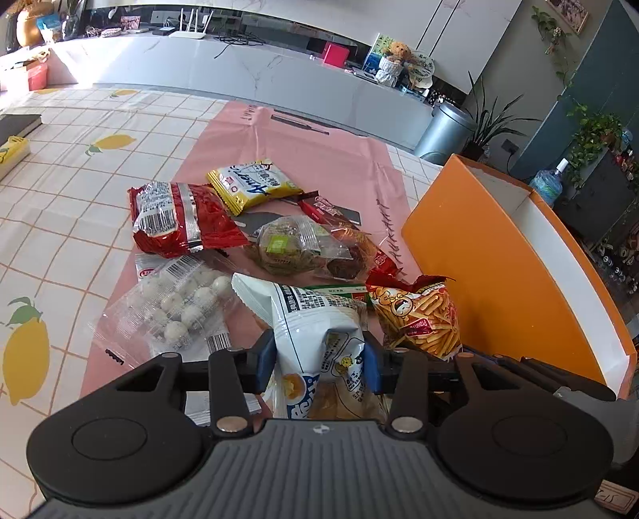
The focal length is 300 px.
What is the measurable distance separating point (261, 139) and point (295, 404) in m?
0.344

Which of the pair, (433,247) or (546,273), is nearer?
(546,273)

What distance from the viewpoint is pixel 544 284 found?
0.597 ft

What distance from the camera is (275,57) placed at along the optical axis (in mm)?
1249

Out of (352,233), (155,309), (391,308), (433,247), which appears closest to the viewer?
(155,309)

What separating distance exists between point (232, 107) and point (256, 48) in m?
1.181

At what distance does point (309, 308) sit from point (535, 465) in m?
0.111

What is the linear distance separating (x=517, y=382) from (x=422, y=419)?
0.122 feet

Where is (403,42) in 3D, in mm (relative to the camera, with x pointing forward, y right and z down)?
(1360, 489, -1332)

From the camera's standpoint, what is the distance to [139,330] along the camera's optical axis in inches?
5.93

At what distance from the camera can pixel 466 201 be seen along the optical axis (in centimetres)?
25.2

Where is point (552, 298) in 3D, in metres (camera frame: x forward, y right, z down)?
(0.175, 0.175, 0.024)

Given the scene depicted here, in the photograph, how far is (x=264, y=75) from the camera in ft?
4.309

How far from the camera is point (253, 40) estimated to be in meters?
1.314

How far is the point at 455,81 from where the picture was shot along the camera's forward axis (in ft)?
5.020

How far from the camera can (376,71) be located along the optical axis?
1.478 m

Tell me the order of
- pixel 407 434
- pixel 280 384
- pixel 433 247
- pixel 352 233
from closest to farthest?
pixel 407 434 → pixel 280 384 → pixel 352 233 → pixel 433 247

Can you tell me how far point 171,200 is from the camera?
0.201 metres

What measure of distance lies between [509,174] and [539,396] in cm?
267.7

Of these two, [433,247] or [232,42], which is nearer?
[433,247]

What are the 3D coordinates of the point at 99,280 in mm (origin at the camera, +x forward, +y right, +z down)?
(179, -167, 10)

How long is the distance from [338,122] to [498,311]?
158.0 centimetres

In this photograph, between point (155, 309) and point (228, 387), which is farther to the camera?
point (155, 309)
